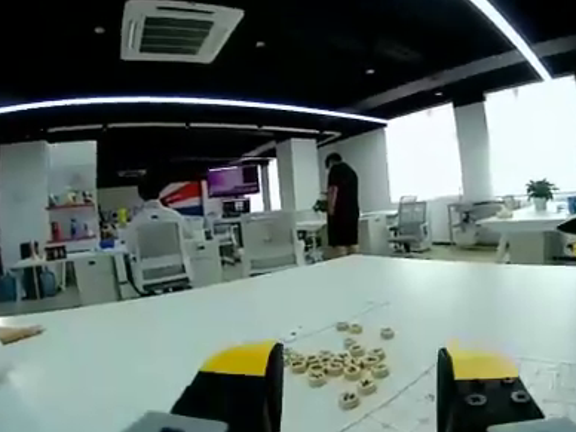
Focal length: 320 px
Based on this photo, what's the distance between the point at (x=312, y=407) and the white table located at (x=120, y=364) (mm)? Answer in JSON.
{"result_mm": 391}

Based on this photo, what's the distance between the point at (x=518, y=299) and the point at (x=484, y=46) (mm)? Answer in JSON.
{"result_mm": 4106}

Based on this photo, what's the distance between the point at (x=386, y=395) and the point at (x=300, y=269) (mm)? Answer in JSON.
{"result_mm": 931}

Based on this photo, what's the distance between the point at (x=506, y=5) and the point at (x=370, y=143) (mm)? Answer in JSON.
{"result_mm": 4474}

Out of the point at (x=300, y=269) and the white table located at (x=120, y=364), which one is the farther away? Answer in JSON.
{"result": "point at (x=300, y=269)"}

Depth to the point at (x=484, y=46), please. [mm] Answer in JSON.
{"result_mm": 3119}

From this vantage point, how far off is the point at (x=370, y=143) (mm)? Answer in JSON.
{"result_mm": 6458}

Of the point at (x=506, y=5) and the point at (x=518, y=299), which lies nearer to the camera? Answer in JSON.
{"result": "point at (x=518, y=299)"}

